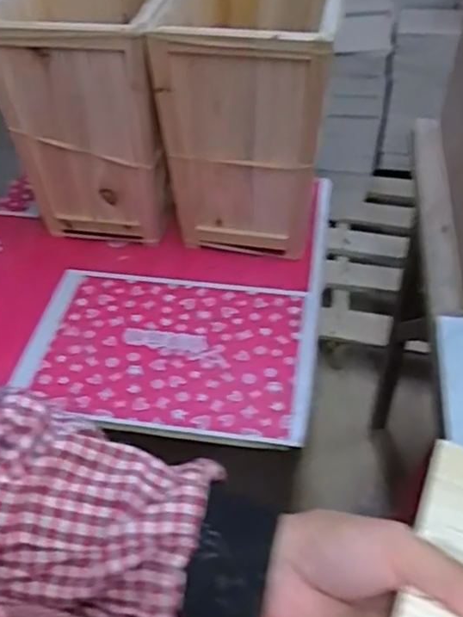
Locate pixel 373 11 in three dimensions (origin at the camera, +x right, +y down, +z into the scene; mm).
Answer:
(350, -732, 1561)

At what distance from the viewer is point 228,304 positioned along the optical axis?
3.277 feet

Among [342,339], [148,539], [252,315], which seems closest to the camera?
[148,539]

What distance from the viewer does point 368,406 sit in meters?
1.33

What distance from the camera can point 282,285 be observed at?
1.03m

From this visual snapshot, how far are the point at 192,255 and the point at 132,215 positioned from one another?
0.415 ft

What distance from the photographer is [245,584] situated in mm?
316

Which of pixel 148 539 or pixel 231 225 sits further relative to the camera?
pixel 231 225

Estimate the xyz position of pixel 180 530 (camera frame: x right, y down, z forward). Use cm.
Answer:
(-2.5, 10.9, 31.4)

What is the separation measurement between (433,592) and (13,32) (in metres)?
0.84

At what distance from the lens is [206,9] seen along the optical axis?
1.00 metres

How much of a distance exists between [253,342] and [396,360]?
357 millimetres

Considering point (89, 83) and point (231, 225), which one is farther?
point (231, 225)

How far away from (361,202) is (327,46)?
3.273ft

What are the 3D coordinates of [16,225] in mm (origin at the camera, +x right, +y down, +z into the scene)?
(-401, -156, 1173)

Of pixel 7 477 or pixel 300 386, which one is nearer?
pixel 7 477

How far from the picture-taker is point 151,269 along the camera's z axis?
1059mm

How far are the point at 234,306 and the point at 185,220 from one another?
177 millimetres

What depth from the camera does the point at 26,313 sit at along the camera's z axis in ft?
3.38

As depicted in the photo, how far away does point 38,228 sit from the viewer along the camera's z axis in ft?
3.87

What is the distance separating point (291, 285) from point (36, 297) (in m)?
0.42

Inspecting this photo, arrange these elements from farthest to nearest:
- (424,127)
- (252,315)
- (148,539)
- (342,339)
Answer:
1. (342,339)
2. (252,315)
3. (424,127)
4. (148,539)

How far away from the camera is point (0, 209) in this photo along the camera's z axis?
1.20m
